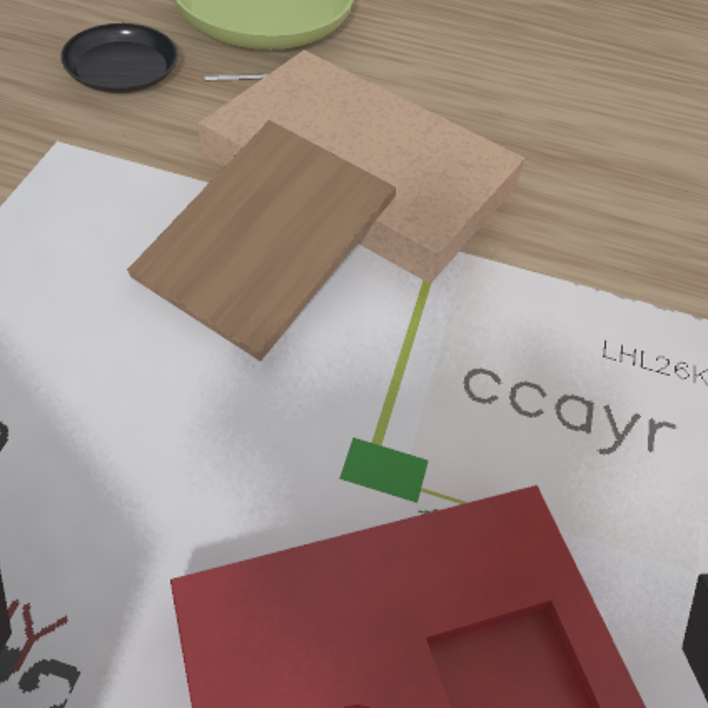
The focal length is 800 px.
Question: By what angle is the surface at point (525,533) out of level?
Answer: About 0°

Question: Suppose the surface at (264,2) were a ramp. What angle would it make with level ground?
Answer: About 0°

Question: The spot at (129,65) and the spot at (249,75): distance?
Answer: About 0.061 m

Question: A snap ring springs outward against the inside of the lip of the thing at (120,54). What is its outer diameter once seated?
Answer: About 0.055 m

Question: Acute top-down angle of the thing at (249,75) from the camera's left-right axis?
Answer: About 12°

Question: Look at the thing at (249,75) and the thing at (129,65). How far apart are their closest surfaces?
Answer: About 0.015 m

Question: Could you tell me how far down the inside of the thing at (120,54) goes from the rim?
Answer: About 0.007 m

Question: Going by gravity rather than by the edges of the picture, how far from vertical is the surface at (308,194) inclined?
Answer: About 76°

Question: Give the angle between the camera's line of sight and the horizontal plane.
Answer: About 53°

